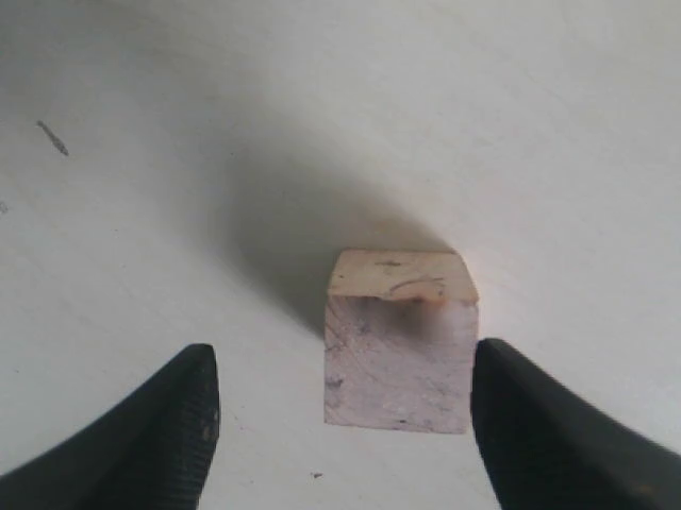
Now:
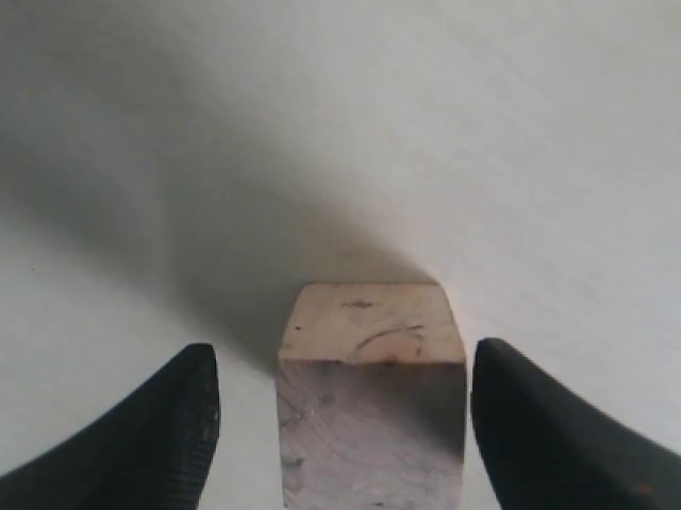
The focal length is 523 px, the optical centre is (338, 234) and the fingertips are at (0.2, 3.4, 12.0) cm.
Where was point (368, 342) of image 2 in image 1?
[400, 287]
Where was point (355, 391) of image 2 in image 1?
[388, 324]
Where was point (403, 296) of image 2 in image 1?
[427, 260]
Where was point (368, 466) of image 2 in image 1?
[396, 388]
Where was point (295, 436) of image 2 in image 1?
[337, 360]
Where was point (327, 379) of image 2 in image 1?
[365, 313]
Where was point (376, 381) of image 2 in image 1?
[404, 317]
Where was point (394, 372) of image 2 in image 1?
[420, 307]
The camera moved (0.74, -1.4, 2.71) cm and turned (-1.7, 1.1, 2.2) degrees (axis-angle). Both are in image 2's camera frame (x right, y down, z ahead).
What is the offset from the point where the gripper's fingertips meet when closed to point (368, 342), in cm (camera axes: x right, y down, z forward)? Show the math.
In image 1: (400, 287)
Lens distortion: small
Corrected for the turn = (400, 287) rotated by (1.7, -1.1, -2.2) degrees = (391, 269)
Shift in y = 269 - 342 = -73 px
Pixels from centre = 269 - 234 = 35 px
Depth = (focal length × move down - pixels from centre × move ahead) / shift = (523 × (-1.4) - 35 × 2.71) / (-73) = (-732.2 - 94.85) / (-73) = -827.05 / (-73) = 11.3 cm
Right of the camera = (x - centre x) × depth / focal length = (368 - 338) × 11.3 / 523 = 0.6 cm
Down from the camera = (y - centre y) × depth / focal length = (342 - 234) × 11.3 / 523 = 2.3 cm
Offset = (right, down, depth) - fingertips = (0.6, 2.3, 11.3) - (0.2, 3.4, 12.0) = (0.4, -1.1, -0.7) cm
If I closed now, would that point be between the fingertips? maybe
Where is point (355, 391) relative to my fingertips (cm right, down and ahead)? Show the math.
In image 1: (388, 324)
Lens distortion: small
Corrected for the turn = (388, 324) rotated by (1.7, -1.1, -2.2) degrees = (381, 306)
Shift in y = 306 - 391 = -85 px
Pixels from centre = 306 - 234 = 72 px
Depth = (focal length × move down - pixels from centre × move ahead) / shift = (523 × (-1.4) - 72 × 2.71) / (-85) = (-732.2 - 195.12) / (-85) = -927.32 / (-85) = 10.9 cm
Right of the camera = (x - centre x) × depth / focal length = (355 - 338) × 10.9 / 523 = 0.4 cm
Down from the camera = (y - centre y) × depth / focal length = (391 - 234) × 10.9 / 523 = 3.3 cm
Offset = (right, down, depth) - fingertips = (0.4, 3.3, 10.9) - (0.2, 3.4, 12.0) = (0.2, -0.1, -1.1) cm
If I closed now, would that point be between the fingertips? yes
